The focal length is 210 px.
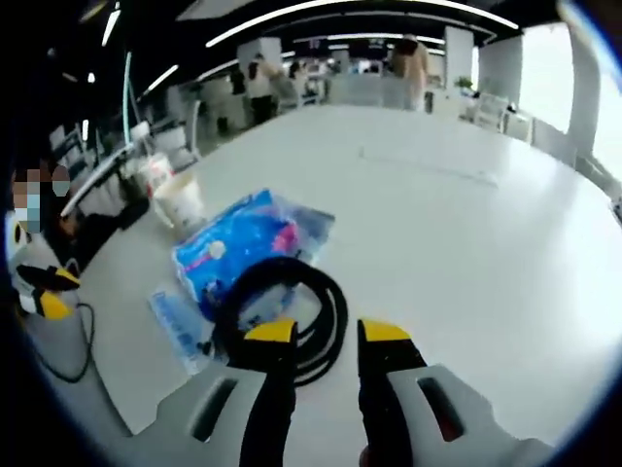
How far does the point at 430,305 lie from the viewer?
6.19 inches

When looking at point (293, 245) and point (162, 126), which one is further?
point (162, 126)

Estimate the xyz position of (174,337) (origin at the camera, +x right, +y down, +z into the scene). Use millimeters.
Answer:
(-129, 97, 130)

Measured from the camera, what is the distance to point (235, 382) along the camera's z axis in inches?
1.94

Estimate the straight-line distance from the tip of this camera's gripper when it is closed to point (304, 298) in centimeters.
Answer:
5.6

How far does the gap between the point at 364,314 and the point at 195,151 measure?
1.519m

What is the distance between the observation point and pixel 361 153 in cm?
39.9

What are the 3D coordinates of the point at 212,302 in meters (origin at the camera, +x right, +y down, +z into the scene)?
(-0.096, 0.066, 0.158)

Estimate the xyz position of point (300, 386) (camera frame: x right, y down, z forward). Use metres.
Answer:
(-0.014, 0.118, 0.120)

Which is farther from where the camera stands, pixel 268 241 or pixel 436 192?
pixel 436 192

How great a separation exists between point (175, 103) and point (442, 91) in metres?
4.807

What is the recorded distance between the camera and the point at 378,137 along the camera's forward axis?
1.529 feet

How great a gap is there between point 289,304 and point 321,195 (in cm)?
17.4

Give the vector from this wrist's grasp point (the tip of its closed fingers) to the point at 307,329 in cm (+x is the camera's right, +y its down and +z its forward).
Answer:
(-2.1, 2.1, 1.6)

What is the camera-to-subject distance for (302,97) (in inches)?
97.18

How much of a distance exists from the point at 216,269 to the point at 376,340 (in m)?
0.165

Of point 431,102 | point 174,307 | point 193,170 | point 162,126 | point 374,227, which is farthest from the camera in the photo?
point 162,126

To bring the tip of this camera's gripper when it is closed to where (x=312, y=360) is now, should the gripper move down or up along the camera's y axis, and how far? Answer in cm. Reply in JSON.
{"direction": "down", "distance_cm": 4.3}

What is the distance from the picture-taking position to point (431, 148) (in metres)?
0.407

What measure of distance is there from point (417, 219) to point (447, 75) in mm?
3639

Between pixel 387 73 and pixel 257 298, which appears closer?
pixel 257 298

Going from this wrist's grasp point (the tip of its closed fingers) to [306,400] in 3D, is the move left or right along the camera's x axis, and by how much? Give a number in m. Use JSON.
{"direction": "left", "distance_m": 0.021}

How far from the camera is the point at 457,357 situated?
11.5 centimetres

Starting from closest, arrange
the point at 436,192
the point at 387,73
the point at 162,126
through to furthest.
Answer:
the point at 436,192 → the point at 387,73 → the point at 162,126

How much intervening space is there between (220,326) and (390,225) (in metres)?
0.209

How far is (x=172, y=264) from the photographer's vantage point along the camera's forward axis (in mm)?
223

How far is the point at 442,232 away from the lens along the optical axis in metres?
0.219
